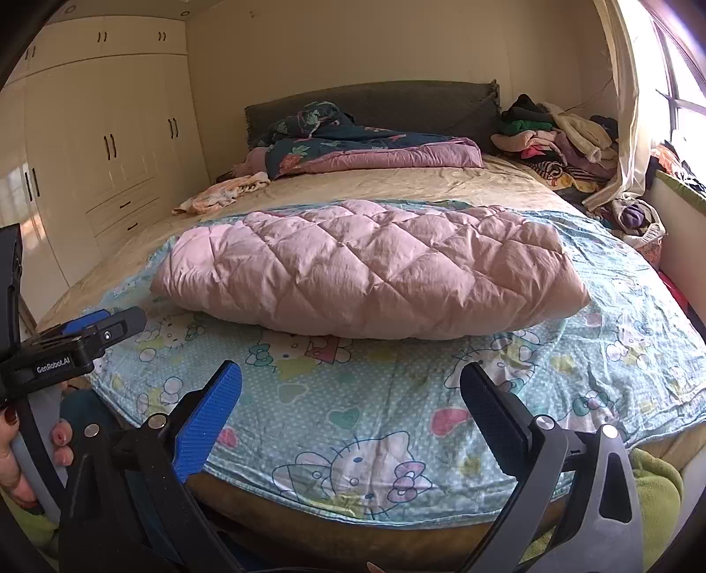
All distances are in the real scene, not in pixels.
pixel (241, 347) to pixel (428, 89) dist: 2241 millimeters.
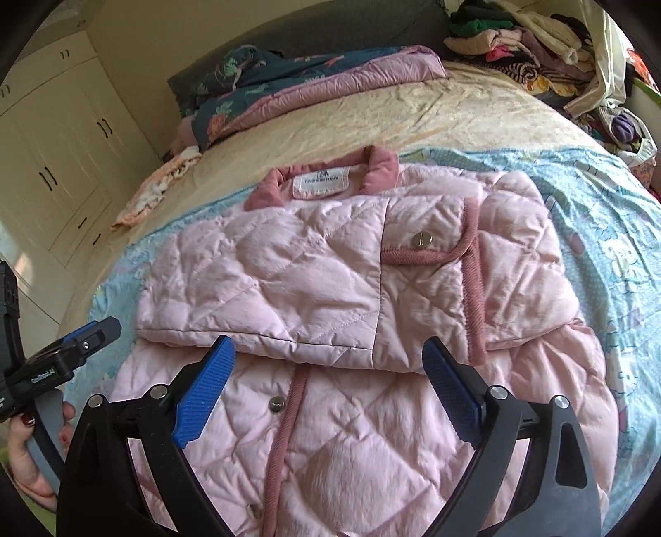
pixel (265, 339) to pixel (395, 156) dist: 296 millimeters.
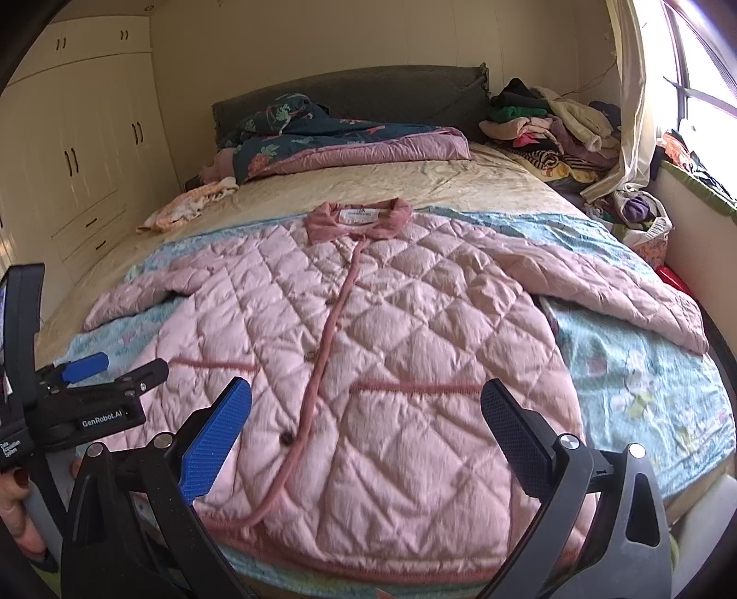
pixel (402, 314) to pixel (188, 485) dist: 295 millimeters.
